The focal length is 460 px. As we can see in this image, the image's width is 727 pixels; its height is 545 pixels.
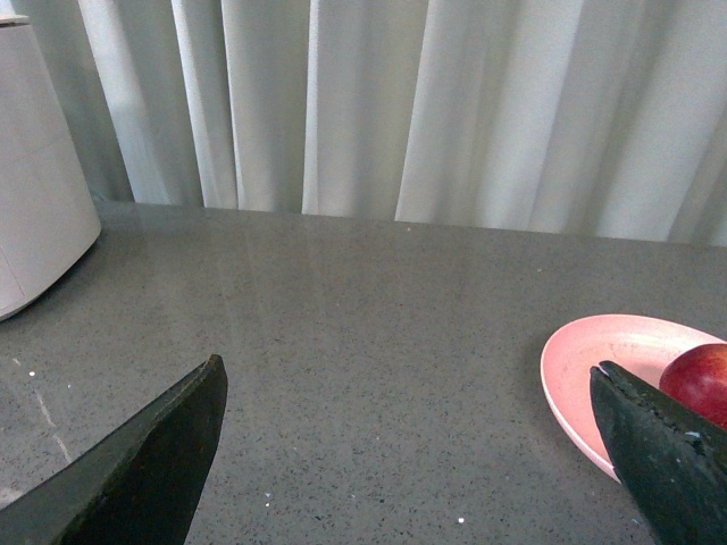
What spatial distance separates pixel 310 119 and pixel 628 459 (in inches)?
25.01

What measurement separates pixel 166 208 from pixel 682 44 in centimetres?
79.0

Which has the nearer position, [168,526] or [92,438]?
[168,526]

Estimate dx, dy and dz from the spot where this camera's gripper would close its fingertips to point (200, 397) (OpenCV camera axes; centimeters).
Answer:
(-4.0, 0.1, -1.6)

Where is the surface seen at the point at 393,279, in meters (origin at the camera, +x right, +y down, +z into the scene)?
(0.040, 0.001, 0.585)

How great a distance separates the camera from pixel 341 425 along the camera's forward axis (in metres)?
0.39

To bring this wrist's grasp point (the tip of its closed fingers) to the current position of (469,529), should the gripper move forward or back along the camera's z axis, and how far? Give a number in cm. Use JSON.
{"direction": "forward", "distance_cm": 20.8}

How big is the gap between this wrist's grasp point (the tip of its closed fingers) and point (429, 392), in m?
0.33

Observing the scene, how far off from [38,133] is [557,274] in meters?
0.65

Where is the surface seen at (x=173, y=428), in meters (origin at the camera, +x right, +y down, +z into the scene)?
(-0.032, 0.026, 0.077)

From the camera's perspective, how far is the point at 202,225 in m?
0.73

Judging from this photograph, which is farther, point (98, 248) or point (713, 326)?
point (98, 248)

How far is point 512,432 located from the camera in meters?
0.38

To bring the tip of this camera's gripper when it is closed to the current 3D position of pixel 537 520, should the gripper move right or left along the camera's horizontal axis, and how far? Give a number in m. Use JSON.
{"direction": "right", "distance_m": 0.114}

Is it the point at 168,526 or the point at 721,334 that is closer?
the point at 168,526

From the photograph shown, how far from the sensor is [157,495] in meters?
0.07

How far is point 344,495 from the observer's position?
332 millimetres

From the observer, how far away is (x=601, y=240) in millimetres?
683

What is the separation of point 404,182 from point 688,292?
15.82 inches

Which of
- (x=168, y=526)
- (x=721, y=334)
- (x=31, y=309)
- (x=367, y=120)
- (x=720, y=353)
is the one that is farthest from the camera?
(x=367, y=120)

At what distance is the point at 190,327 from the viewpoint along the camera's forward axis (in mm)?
504

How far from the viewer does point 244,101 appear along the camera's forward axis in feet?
2.14

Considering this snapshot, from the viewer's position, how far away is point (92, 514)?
2.34 inches

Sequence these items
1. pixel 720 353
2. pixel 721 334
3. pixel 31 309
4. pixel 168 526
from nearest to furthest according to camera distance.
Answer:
pixel 168 526 < pixel 720 353 < pixel 721 334 < pixel 31 309

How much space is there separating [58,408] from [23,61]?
0.38 meters

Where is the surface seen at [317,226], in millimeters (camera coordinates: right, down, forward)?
(-72, -84, 725)

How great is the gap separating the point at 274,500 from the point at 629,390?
303 millimetres
